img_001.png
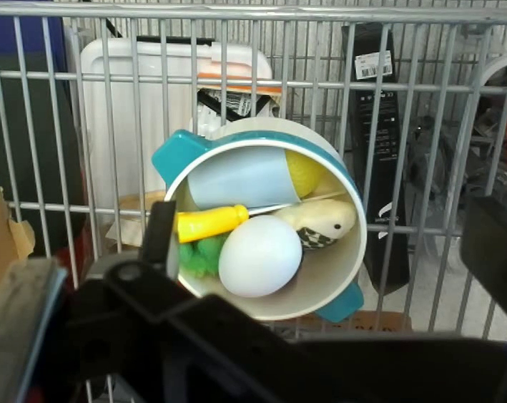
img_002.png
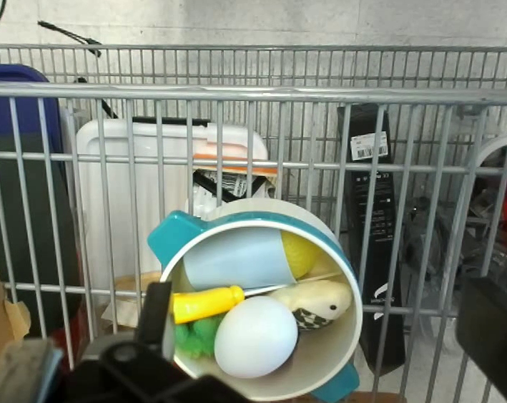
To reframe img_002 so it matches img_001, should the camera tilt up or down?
Down.

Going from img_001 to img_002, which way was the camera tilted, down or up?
Up.

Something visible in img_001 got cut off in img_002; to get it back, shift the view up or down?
Down.

